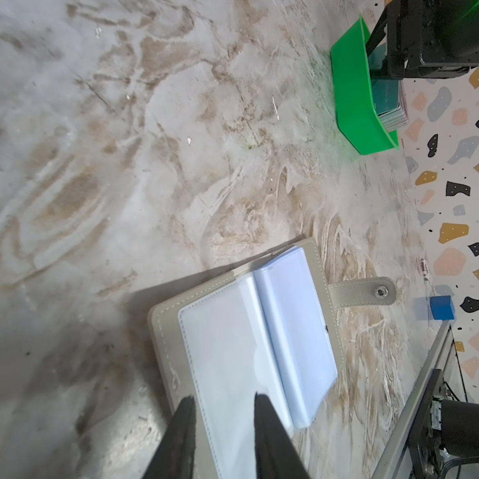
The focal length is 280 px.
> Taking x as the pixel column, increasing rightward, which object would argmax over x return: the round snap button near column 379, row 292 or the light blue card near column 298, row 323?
the round snap button
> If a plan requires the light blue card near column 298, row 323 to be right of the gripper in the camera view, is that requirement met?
yes
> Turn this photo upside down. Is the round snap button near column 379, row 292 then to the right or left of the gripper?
left
